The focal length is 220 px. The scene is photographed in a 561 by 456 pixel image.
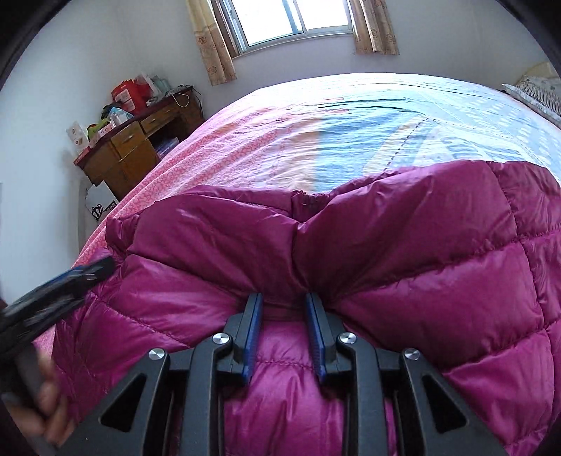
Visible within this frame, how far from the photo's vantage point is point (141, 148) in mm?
1185

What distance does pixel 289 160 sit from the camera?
241 mm

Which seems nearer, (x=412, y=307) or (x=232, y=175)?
(x=412, y=307)

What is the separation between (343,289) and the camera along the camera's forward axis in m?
0.112

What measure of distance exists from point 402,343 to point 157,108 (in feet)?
6.271

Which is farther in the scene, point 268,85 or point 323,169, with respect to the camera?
point 268,85

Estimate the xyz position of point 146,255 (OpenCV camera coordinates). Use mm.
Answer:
(-99, 10, 135)

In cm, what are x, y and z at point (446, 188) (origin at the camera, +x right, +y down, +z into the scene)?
(8.7, -2.8, 8.9)

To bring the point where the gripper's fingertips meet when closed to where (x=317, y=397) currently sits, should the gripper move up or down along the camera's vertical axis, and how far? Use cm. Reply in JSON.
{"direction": "down", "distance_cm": 2.5}

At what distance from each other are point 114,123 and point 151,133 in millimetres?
325

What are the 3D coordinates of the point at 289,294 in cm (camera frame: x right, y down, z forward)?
(0.3, 3.0, 12.2)

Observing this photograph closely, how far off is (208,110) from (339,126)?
1.940 meters

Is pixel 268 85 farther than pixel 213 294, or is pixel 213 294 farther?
pixel 268 85

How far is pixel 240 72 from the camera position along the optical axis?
1.394 metres

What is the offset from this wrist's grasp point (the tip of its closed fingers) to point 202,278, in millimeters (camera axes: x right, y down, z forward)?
(-52, -13, 2)

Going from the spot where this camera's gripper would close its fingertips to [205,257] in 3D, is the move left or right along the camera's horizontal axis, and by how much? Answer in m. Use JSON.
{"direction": "left", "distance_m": 0.049}

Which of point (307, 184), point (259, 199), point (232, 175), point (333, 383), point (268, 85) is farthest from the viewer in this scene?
point (268, 85)

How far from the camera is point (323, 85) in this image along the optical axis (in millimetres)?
570

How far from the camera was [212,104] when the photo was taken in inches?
65.06

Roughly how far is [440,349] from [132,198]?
38.9 cm

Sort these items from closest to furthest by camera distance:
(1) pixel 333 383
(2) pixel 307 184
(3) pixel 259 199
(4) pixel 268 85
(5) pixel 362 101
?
(1) pixel 333 383 < (3) pixel 259 199 < (2) pixel 307 184 < (5) pixel 362 101 < (4) pixel 268 85

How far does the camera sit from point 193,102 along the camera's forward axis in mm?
1582

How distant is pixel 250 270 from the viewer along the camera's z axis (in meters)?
0.126

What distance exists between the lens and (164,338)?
0.099 m

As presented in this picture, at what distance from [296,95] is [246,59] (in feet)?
4.543

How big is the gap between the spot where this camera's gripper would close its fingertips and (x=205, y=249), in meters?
0.058

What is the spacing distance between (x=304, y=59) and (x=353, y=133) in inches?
63.27
